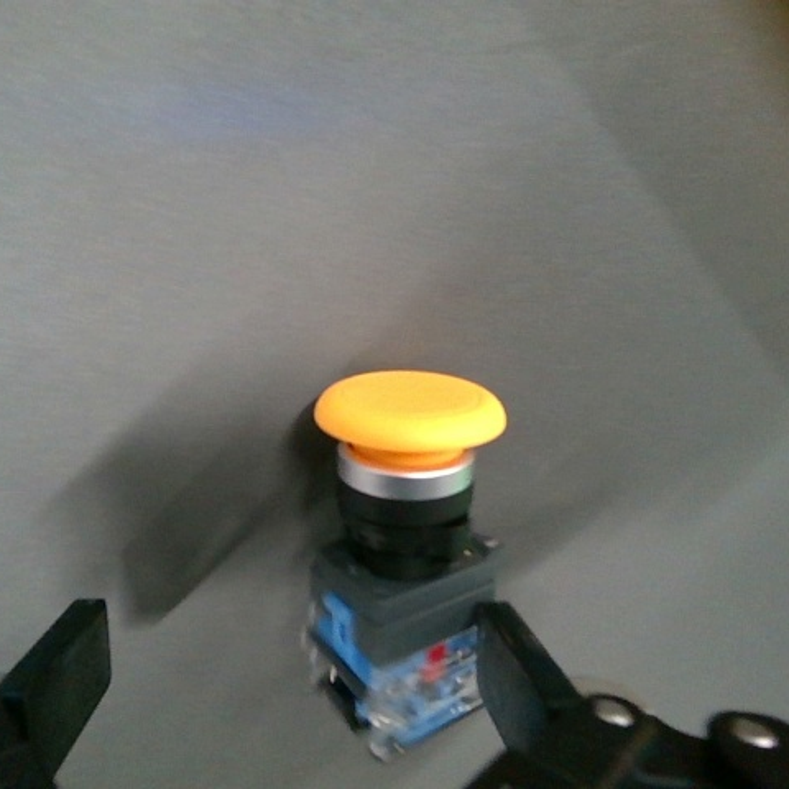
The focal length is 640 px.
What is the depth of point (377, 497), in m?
0.127
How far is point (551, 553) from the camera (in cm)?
17.1
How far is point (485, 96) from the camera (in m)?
0.131
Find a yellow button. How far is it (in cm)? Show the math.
Pixel: (408, 419)
Opposite edges: (316, 419), (505, 419)
Apparent size = 505 - 316 = 189 px
Physical size ≈ 3.8 cm
Depth = focal length · physical size / apparent size = 640 · 3.8 / 189 = 12.9 cm
